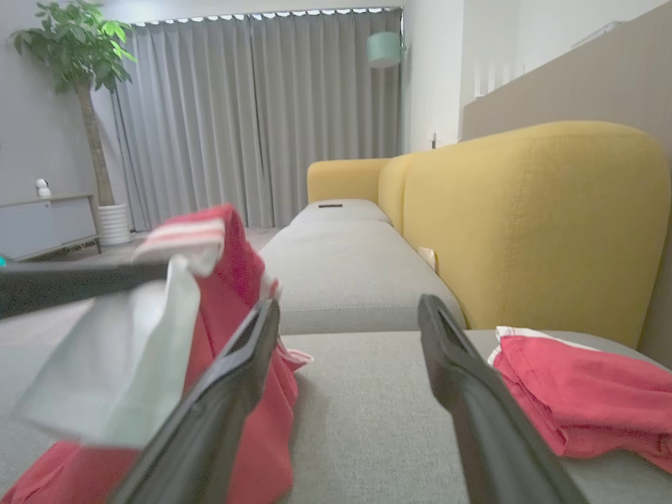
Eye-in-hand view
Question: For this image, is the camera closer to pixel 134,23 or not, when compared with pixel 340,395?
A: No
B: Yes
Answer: A: No

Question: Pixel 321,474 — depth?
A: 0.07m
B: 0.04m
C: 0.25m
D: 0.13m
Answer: C: 0.25m

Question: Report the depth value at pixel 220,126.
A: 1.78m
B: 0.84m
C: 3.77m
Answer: C: 3.77m

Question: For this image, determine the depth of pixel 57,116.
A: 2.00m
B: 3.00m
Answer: B: 3.00m

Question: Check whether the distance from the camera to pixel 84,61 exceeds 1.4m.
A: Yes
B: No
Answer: A: Yes

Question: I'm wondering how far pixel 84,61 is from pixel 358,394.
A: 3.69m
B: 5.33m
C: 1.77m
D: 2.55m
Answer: A: 3.69m

